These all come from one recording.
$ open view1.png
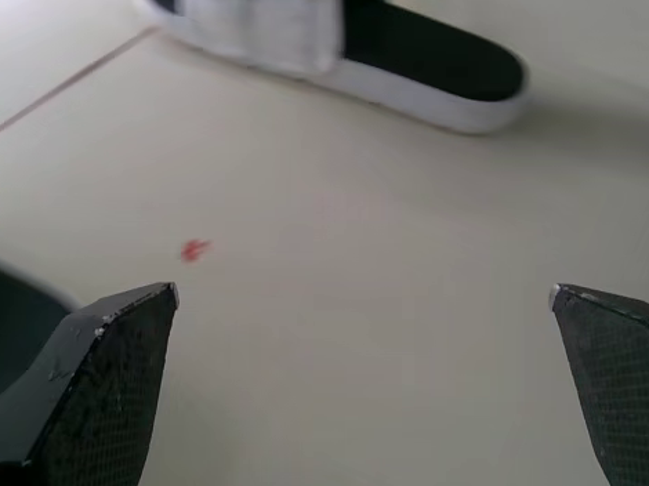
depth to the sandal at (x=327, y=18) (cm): 29.9
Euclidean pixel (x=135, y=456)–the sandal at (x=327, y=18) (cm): 27.1
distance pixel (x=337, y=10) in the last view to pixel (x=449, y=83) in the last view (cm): 7.5
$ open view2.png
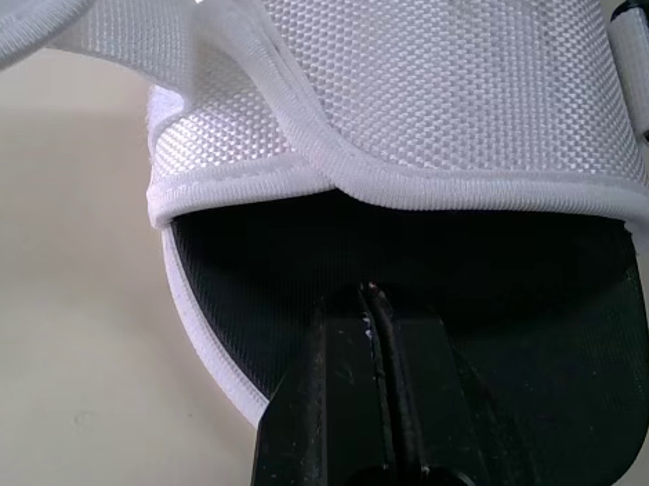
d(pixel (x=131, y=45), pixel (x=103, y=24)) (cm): 0.5
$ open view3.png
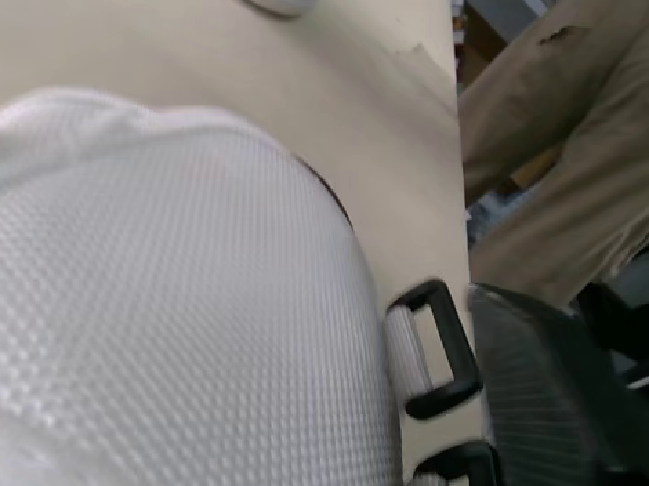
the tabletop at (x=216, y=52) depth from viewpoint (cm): 23.6
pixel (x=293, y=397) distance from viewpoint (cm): 7.8
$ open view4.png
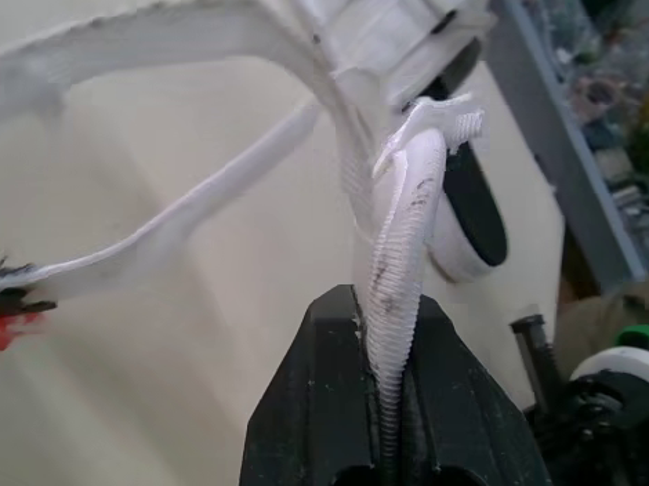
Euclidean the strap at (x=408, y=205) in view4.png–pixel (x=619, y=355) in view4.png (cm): 24.9
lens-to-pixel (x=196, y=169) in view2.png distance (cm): 9.6
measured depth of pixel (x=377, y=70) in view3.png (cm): 33.3
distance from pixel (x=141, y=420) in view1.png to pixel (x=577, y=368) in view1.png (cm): 7.3
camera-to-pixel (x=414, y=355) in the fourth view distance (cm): 6.7
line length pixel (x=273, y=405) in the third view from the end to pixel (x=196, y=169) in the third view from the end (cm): 4.7
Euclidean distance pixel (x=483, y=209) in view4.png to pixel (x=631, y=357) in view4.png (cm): 12.7
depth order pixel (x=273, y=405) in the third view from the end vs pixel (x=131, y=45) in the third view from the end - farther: pixel (x=131, y=45) in the third view from the end
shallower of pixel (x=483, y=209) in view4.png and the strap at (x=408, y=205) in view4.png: strap at (x=408, y=205) in view4.png
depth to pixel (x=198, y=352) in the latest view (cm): 16.0
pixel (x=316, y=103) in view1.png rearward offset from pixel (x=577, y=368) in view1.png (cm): 23.0
